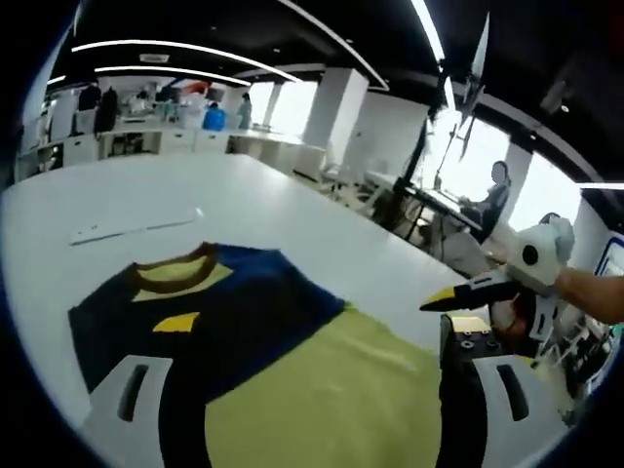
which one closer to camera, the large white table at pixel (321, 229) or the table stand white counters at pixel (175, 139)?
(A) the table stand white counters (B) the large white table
(B) the large white table
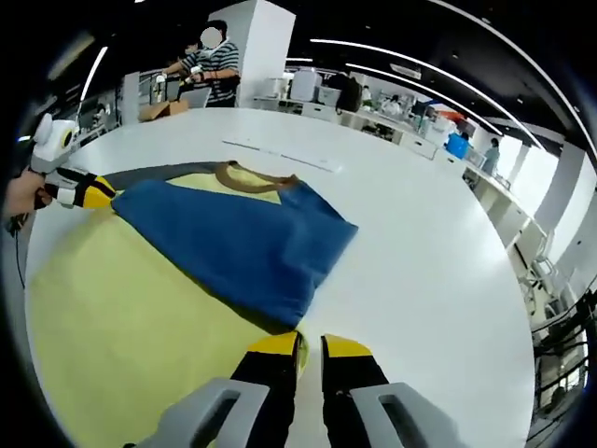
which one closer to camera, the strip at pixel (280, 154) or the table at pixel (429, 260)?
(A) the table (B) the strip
(A) the table
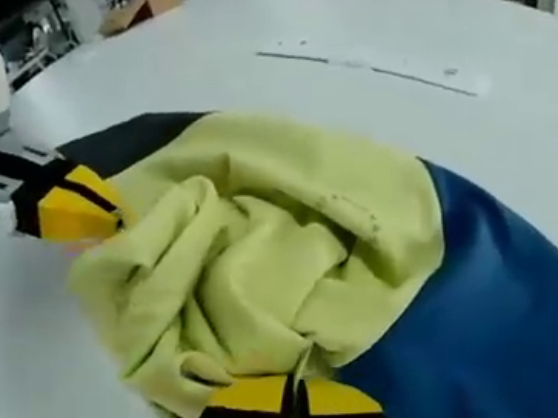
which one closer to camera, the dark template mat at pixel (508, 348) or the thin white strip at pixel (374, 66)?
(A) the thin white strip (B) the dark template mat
(B) the dark template mat
